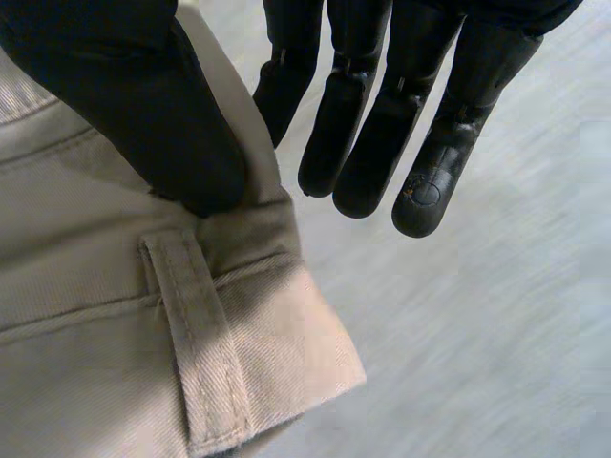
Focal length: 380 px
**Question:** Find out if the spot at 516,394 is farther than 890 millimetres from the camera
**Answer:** no

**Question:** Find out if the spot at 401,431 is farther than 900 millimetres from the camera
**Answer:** no

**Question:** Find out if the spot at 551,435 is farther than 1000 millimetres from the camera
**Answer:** no

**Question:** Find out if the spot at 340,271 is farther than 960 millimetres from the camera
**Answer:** no

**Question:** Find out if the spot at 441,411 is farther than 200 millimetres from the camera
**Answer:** yes

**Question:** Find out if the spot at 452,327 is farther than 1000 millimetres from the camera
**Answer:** no

